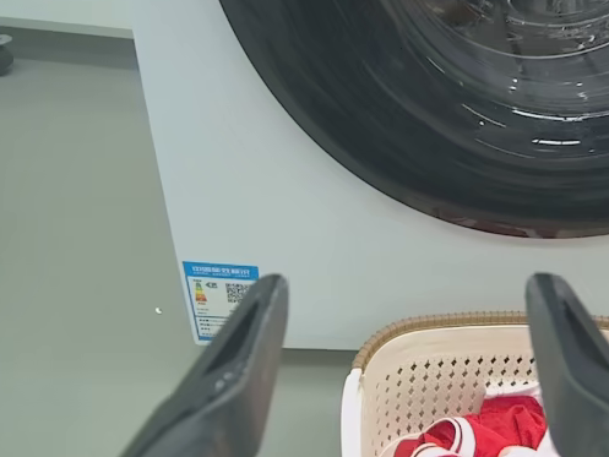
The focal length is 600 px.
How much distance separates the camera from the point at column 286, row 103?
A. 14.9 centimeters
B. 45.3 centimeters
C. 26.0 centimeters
B

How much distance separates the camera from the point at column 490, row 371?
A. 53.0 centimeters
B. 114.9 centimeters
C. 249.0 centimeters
A

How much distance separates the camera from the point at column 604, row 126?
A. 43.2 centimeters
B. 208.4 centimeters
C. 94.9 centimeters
A

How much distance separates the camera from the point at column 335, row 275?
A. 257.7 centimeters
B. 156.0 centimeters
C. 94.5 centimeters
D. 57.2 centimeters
D

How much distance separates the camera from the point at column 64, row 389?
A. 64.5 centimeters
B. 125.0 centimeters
A

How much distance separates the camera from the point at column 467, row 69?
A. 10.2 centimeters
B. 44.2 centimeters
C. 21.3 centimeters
B

